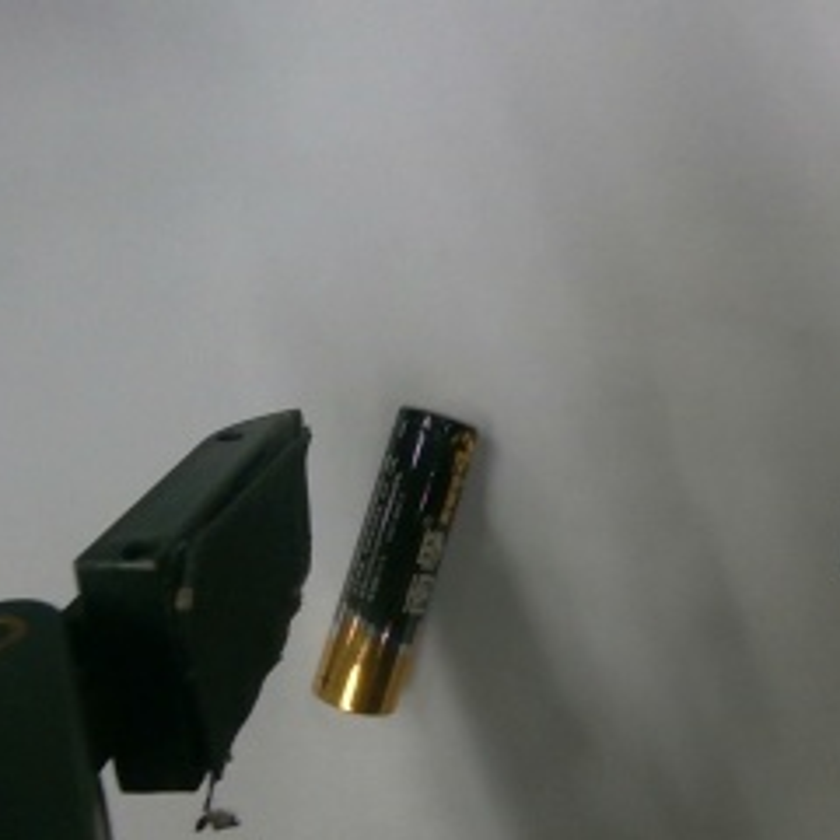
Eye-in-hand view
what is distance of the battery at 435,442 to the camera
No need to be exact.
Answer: about 0.12 m
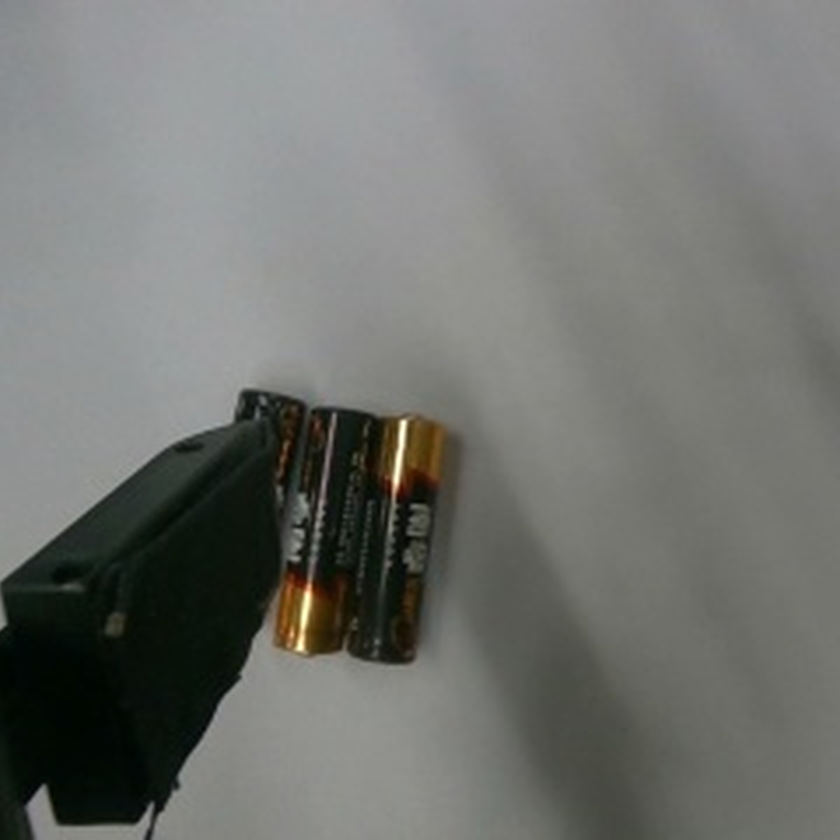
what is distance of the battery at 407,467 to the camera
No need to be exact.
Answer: about 0.16 m
